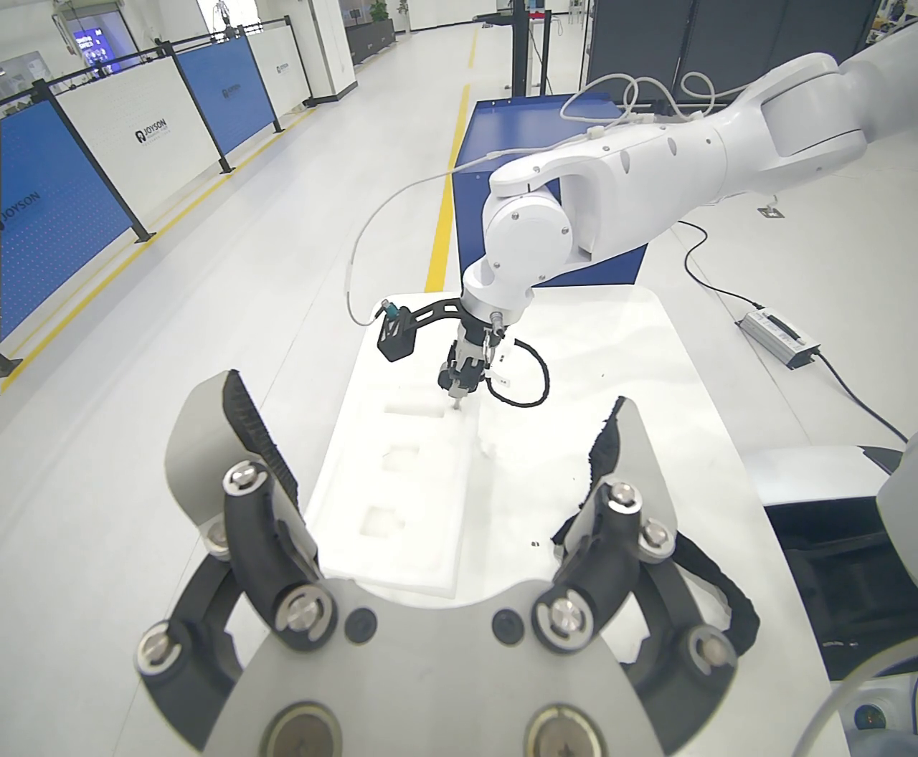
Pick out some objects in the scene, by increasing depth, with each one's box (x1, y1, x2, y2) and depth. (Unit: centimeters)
- white foam tray: [306, 320, 478, 598], 44.3 cm
- blue barrier panel: [452, 93, 646, 287], 90.2 cm
- silver power adapter: [737, 308, 820, 370], 121.0 cm
- white barrier panel: [58, 58, 219, 220], 258.8 cm
- blue barrier panel: [178, 38, 274, 154], 334.8 cm
- white barrier panel: [248, 25, 311, 116], 411.4 cm
- green potted plant: [370, 0, 389, 22], 547.2 cm
- white barrier panel: [410, 0, 506, 29], 579.1 cm

